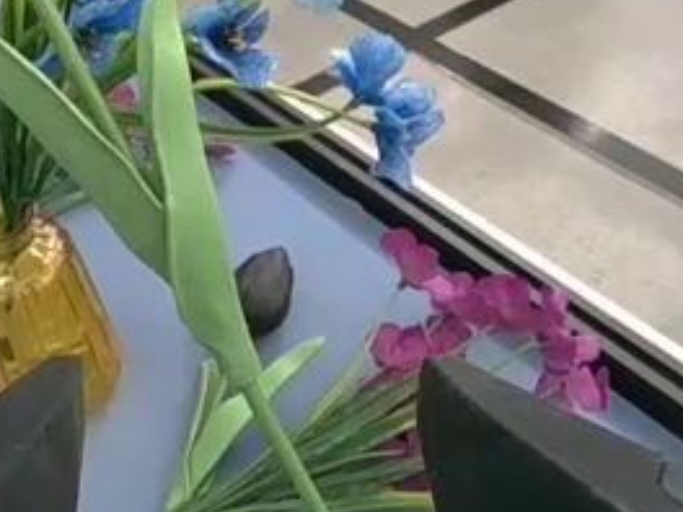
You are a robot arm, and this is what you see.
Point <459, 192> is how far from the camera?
Around 1.746 m.
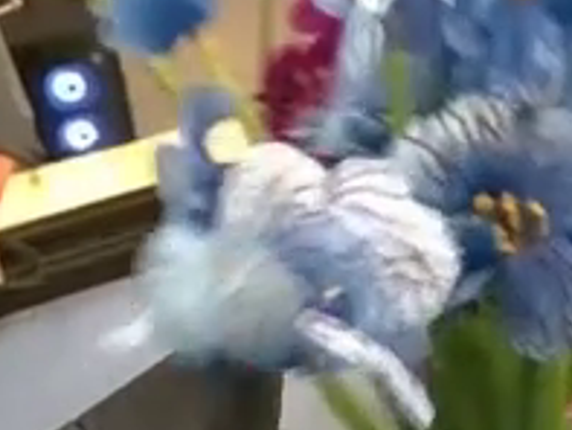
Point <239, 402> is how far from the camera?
Around 0.085 m.
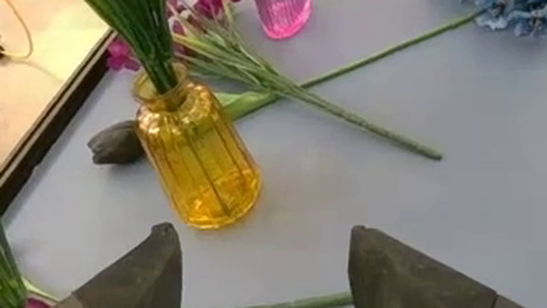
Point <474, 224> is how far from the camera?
Around 0.321 m.
